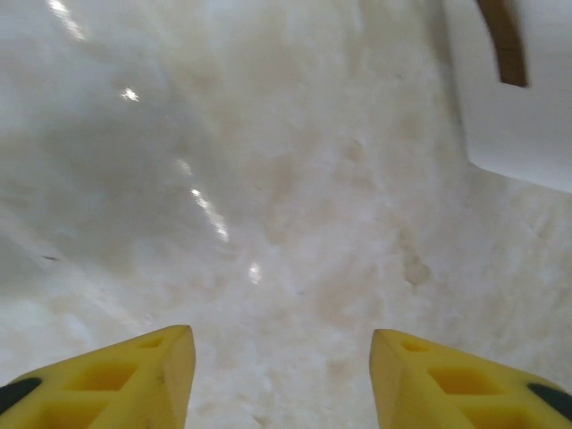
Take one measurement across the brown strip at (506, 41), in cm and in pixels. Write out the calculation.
True size ~ 1.6 cm
Edges: (493, 46), (521, 37)
Size in pixels = sqrt((521 - 493)**2 + (46 - 37)**2) = 29 px
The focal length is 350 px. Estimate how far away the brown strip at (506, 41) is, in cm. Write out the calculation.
Depth = focal length * true size / size in pixels = 350 * 1.6 / 29 = 19.3 cm
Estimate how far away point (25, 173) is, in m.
0.17
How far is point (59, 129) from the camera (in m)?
0.17
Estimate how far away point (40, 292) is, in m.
0.19
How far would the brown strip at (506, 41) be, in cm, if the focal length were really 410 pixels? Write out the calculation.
Depth = focal length * true size / size in pixels = 410 * 1.6 / 29 = 22.6 cm
